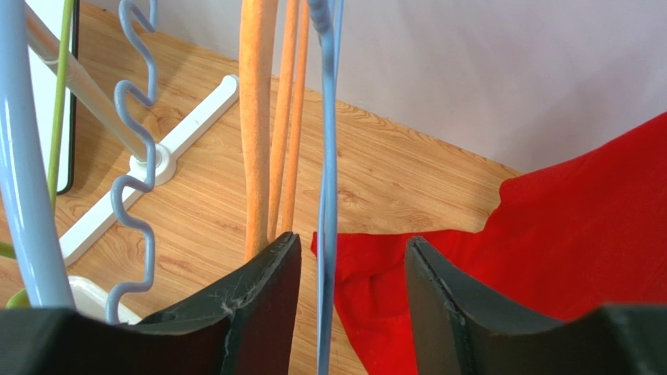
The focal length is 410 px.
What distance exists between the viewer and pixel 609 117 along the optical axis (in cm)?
45.5

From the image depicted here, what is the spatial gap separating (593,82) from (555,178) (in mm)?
144

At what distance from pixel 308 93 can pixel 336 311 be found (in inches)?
13.87

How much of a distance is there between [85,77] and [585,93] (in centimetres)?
53.5

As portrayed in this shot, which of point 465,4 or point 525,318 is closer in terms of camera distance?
point 525,318

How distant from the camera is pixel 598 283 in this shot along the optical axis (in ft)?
0.902

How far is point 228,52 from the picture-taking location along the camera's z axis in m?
0.698

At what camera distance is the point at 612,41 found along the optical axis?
38.1 centimetres

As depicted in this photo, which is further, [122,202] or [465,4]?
[122,202]

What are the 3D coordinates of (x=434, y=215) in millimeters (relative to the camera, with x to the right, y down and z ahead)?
(148, 41, 585)

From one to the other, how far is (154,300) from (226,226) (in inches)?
5.23

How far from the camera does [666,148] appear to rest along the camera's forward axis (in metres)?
0.251

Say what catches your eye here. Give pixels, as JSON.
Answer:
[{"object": "thin periwinkle hanger", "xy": [328, 162]}]

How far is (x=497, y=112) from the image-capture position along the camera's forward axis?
0.532 metres

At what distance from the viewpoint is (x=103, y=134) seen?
646mm

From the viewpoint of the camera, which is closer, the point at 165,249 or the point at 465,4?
the point at 465,4

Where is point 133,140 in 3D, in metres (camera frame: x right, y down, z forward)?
(-0.255, -0.059, 0.530)

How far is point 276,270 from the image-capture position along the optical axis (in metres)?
0.108
